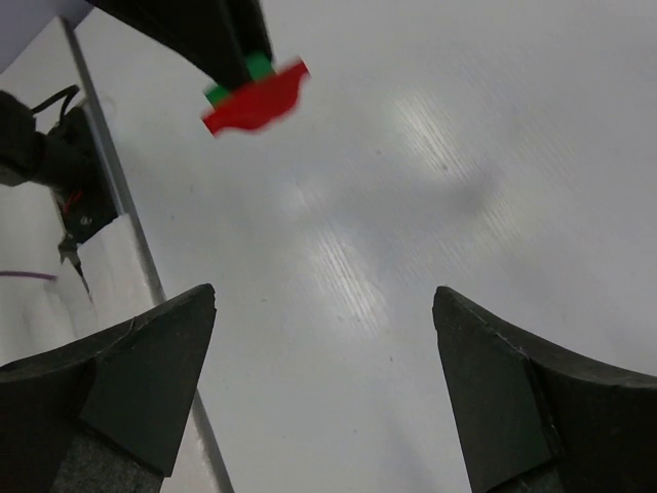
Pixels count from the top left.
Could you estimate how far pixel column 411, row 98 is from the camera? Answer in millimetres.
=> About 370 millimetres from the camera.
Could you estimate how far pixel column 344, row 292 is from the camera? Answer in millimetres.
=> About 362 millimetres from the camera.
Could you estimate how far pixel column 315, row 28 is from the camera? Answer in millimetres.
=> About 430 millimetres from the camera.
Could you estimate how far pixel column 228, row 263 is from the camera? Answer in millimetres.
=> About 420 millimetres from the camera.
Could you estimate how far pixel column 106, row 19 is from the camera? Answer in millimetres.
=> About 594 millimetres from the camera.
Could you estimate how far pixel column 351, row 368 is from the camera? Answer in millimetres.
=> About 347 millimetres from the camera.
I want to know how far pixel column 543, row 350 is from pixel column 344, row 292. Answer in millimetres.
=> Approximately 280 millimetres.
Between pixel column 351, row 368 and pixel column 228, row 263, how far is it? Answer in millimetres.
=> Best guess: 169 millimetres.
